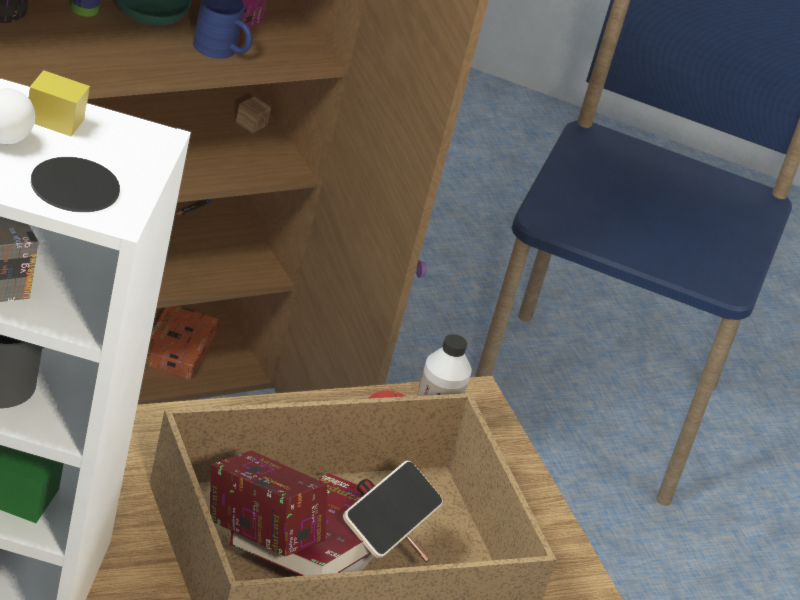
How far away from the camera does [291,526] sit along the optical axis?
2.884m

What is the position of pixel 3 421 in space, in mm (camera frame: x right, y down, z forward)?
(-418, 128, 2666)

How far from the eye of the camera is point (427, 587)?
2915 millimetres

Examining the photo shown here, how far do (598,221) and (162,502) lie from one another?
1.557 metres

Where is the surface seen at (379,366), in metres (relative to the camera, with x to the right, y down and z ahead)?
(-0.033, 0.107, 4.072)

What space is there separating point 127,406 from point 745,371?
237.1 cm

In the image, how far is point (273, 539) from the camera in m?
2.898

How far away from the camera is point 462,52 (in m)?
3.720

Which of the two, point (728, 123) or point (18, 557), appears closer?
point (18, 557)

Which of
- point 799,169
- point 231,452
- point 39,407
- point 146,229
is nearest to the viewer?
point 146,229

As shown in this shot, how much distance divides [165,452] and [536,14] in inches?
105.39

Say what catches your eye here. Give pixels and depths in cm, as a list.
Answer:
- phone [393, 509]: 300.5 cm
- coaster [75, 184]: 252.6 cm

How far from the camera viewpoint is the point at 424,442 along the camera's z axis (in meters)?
3.191

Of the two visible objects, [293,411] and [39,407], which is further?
[293,411]

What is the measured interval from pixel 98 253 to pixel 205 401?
1.904ft

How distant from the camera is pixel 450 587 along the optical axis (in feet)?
9.607

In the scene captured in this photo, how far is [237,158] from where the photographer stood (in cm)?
431.9

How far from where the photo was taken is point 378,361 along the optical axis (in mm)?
4076
